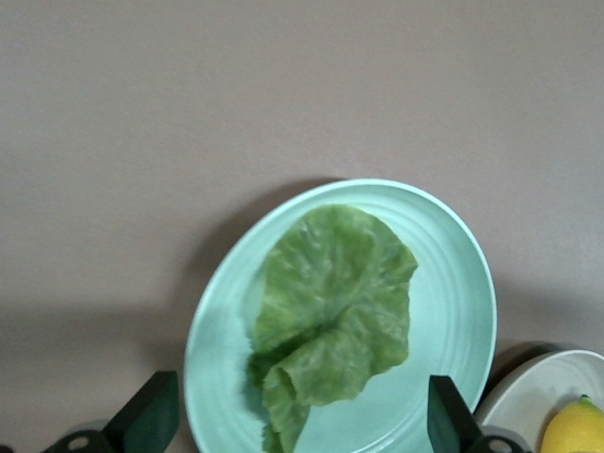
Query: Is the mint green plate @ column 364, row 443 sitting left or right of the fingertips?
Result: right
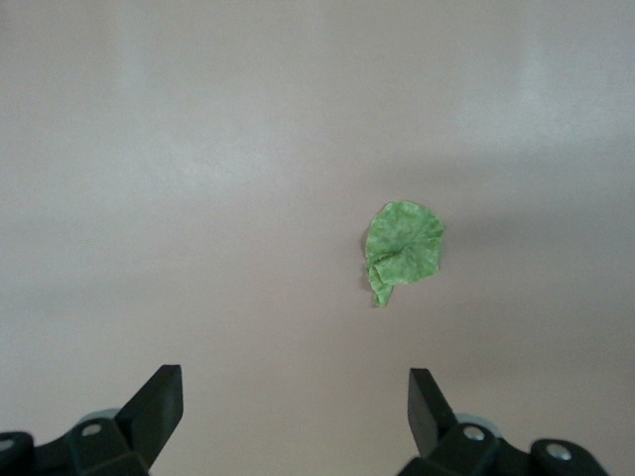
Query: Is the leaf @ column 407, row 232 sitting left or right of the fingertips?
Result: right
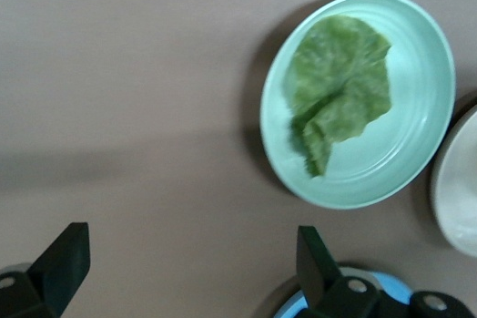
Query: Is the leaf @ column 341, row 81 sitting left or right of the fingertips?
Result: right
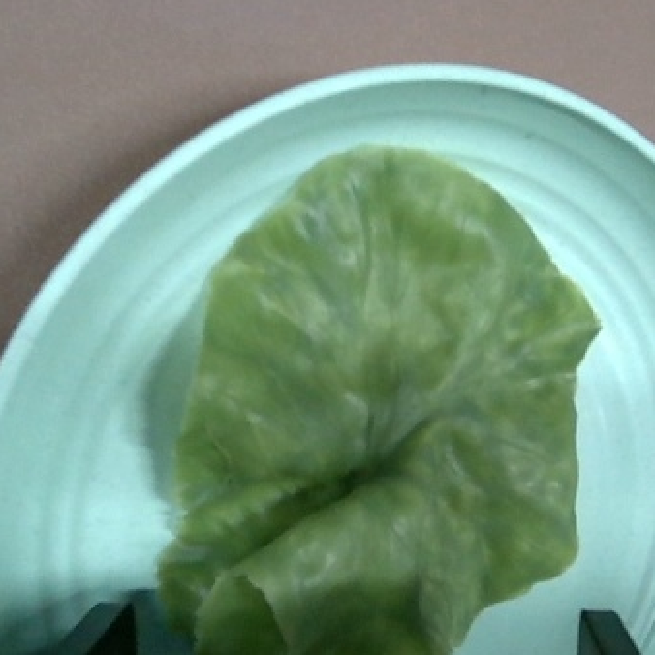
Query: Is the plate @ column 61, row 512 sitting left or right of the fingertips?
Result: left
